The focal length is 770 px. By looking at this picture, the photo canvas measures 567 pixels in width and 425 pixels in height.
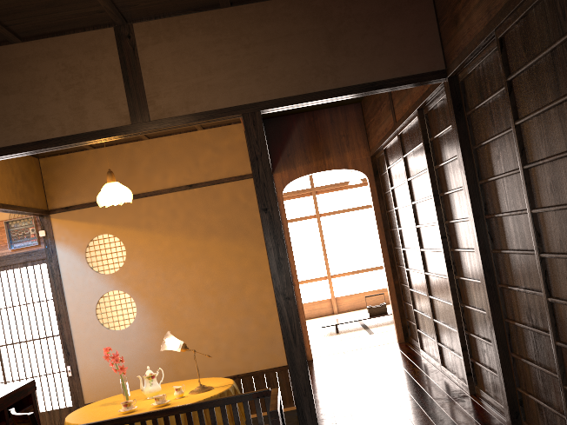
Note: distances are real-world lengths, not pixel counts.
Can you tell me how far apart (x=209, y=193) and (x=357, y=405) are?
3308 mm

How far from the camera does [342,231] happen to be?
54.4ft

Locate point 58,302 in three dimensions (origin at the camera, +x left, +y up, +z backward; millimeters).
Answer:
(2330, -932, -8097)

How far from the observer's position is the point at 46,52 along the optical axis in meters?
4.28

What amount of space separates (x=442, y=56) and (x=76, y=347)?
5368mm

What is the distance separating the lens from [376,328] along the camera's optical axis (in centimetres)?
958

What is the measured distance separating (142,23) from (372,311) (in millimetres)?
6597

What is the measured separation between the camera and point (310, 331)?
34.9ft

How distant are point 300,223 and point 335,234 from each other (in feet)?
2.57

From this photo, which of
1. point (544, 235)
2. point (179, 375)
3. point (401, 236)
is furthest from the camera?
point (179, 375)

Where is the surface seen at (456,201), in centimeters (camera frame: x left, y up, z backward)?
(-111, 7, -489)

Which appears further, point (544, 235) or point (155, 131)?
point (155, 131)

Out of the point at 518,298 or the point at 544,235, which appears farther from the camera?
the point at 518,298

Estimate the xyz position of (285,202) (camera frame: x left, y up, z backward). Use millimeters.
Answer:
(-51, 222, -16592)

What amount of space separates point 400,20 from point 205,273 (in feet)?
14.5

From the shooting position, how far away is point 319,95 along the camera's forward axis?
4.26 metres

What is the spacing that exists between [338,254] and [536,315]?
12.9 meters

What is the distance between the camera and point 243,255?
26.6 feet

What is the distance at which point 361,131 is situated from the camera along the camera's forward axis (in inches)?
321

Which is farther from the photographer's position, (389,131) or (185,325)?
(185,325)

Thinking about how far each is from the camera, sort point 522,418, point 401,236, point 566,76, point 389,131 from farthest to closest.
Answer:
point 401,236, point 389,131, point 522,418, point 566,76

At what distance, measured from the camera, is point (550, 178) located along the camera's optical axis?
3.01 meters

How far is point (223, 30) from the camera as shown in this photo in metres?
4.28
